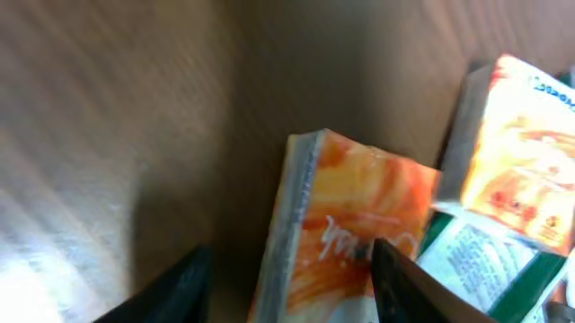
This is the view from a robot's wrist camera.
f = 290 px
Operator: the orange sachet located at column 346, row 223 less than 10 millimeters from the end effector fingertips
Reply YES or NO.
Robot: NO
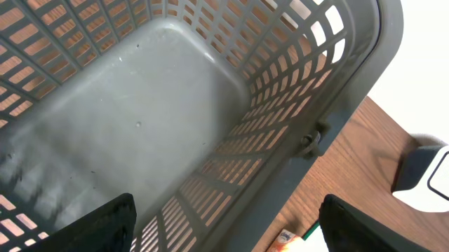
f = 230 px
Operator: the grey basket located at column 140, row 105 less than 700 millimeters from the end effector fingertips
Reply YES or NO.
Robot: YES
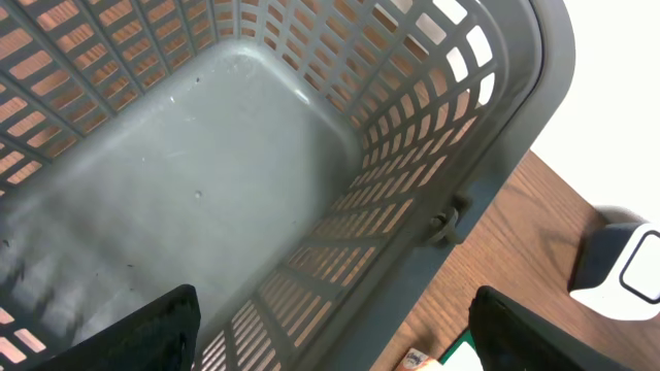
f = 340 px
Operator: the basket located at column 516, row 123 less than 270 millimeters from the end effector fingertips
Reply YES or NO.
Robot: YES
